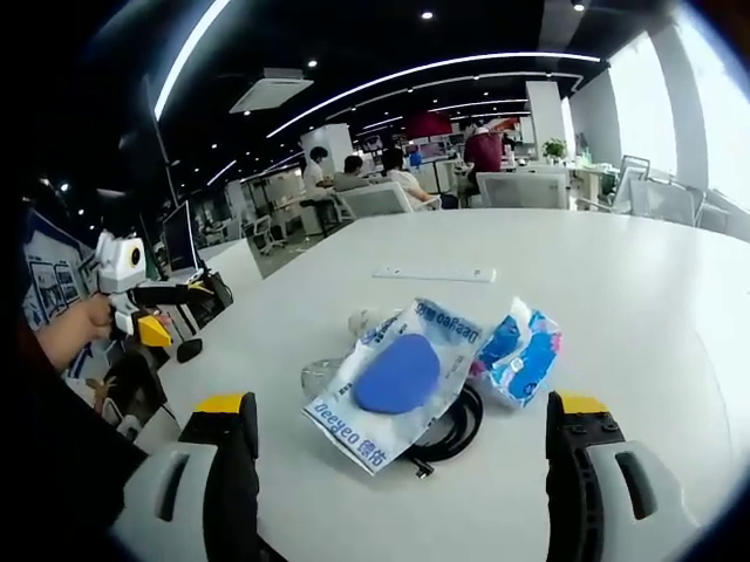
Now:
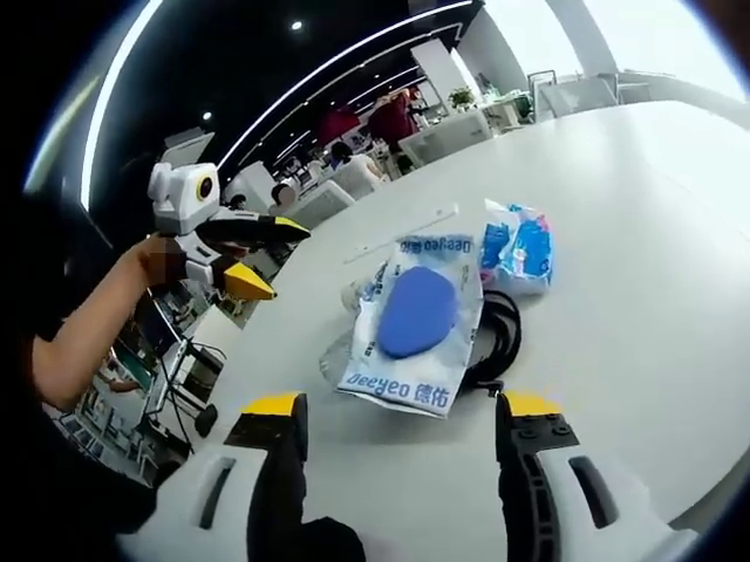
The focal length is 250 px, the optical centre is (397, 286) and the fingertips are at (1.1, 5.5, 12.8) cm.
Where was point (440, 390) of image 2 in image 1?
[380, 452]
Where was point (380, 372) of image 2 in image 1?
[342, 414]
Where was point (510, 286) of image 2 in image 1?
[489, 391]
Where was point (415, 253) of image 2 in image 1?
[426, 319]
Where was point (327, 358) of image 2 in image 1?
[311, 370]
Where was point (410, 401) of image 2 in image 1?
[353, 449]
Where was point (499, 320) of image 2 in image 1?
[465, 414]
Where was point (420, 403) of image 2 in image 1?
[360, 454]
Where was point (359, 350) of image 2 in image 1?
[336, 385]
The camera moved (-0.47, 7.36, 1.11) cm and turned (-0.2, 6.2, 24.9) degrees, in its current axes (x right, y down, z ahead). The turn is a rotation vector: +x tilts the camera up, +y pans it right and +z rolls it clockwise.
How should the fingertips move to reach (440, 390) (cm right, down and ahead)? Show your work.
Match in image 1: (380, 452)
Lens distortion: too large to triangulate
Depth by eye ≈ 20.6 cm
Right of the camera ≈ 3.8 cm
Down from the camera ≈ 9.3 cm
From the fingertips = (right, down, depth) - fingertips = (3.8, 9.3, 20.6) - (1.1, 5.5, 12.8) = (2.7, 3.8, 7.8) cm
Is that point where the fingertips would close? no
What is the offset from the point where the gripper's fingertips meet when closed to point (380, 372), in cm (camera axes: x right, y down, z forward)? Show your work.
Match in image 1: (342, 414)
Lens distortion: too large to triangulate
Depth by eye ≈ 22.8 cm
Right of the camera ≈ -1.7 cm
Down from the camera ≈ 8.3 cm
From the fingertips = (right, down, depth) - fingertips = (-1.7, 8.3, 22.8) - (1.1, 5.5, 12.8) = (-2.8, 2.8, 10.0) cm
Is that point where the fingertips would close? no
